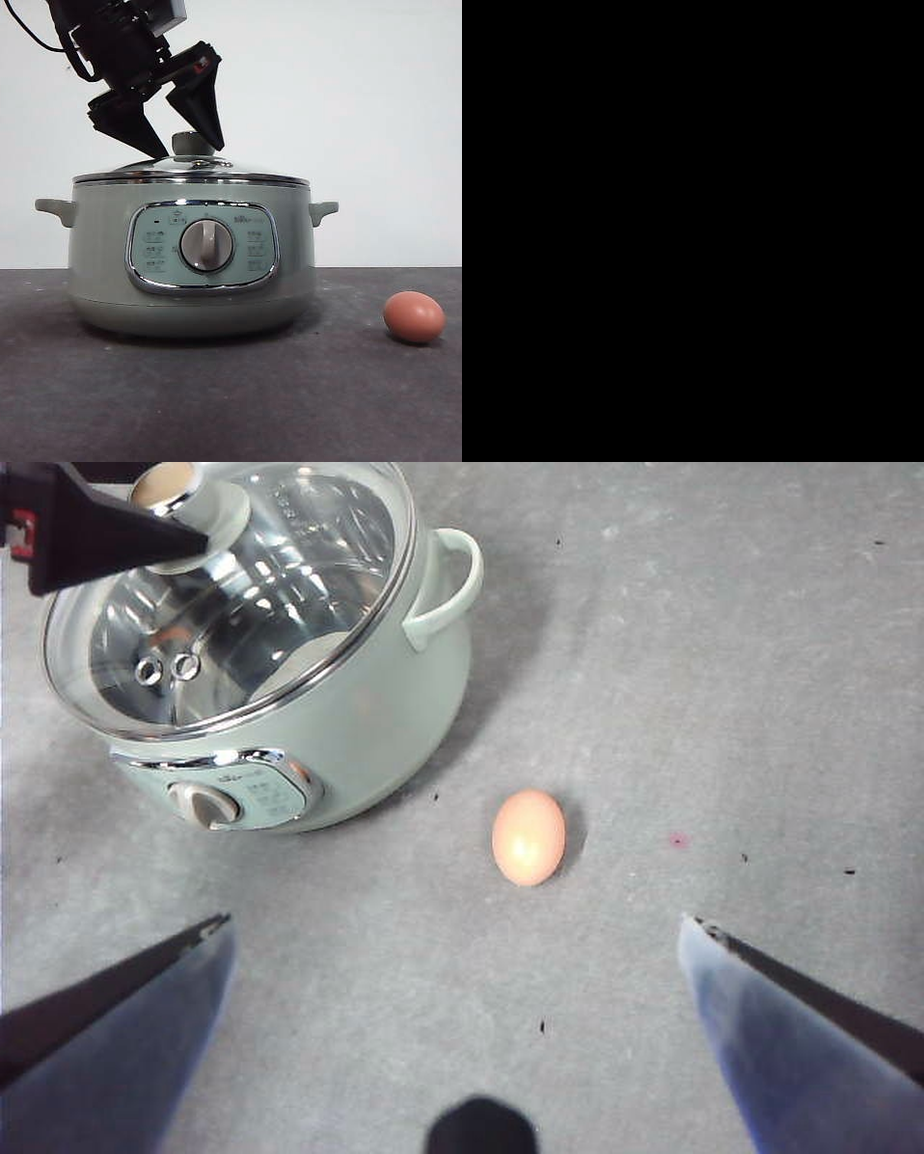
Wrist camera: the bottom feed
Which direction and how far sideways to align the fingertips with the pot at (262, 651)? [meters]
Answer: Left: 0.155 m
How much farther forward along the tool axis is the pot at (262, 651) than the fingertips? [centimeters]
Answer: 37.5 cm
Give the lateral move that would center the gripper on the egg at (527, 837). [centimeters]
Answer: Right: 3.1 cm
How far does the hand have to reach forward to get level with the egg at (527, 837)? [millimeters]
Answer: 222 mm
